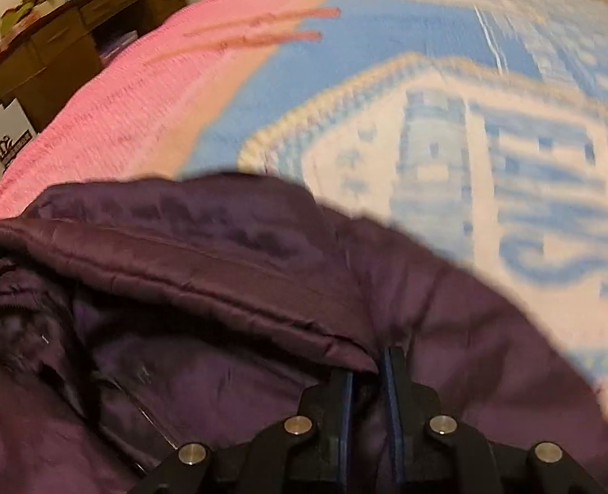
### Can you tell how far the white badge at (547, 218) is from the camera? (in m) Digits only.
0.170

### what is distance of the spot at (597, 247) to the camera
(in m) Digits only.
0.151

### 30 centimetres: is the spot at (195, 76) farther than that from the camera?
yes

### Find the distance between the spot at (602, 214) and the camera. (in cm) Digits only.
16.3

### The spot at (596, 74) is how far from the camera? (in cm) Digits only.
27.6

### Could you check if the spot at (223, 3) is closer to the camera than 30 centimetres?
no

